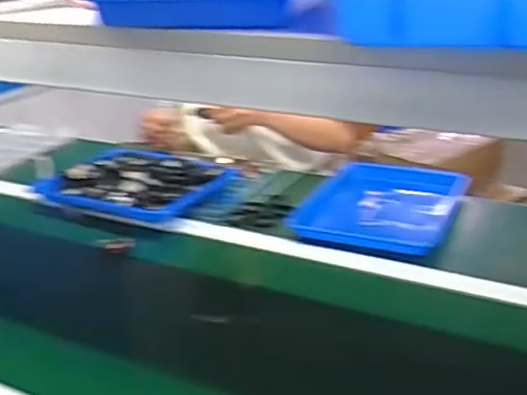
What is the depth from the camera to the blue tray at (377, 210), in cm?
115.2
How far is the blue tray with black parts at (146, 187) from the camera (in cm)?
124.0
